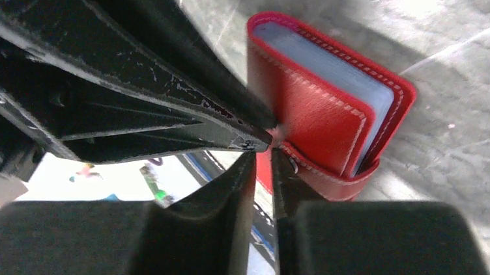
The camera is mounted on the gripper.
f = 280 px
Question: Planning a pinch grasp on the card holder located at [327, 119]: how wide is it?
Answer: 6.8 centimeters

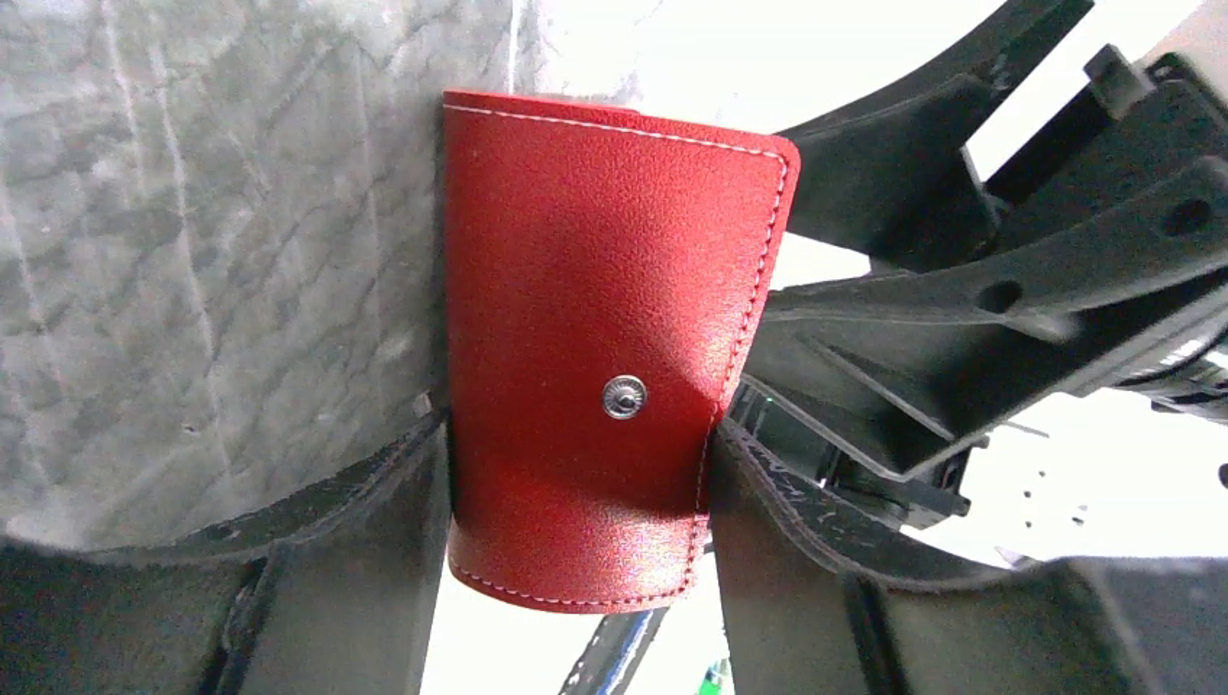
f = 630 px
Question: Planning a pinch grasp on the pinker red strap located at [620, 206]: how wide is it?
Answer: 6.2 centimeters

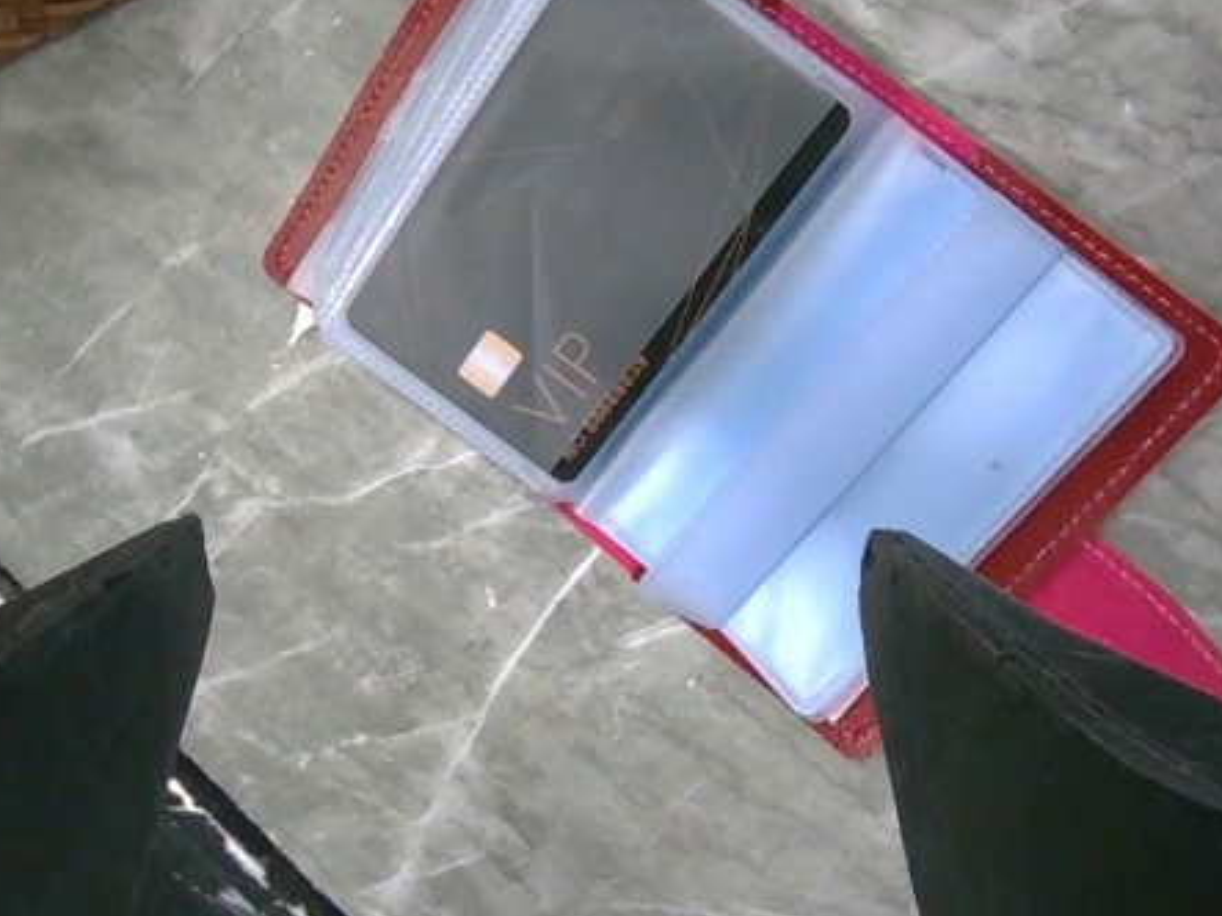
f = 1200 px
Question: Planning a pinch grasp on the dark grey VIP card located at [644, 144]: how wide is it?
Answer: 5.3 centimeters

